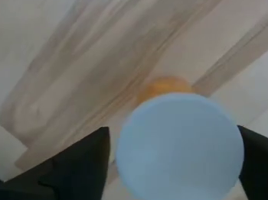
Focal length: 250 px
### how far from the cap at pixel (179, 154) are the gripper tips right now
0.8 inches.

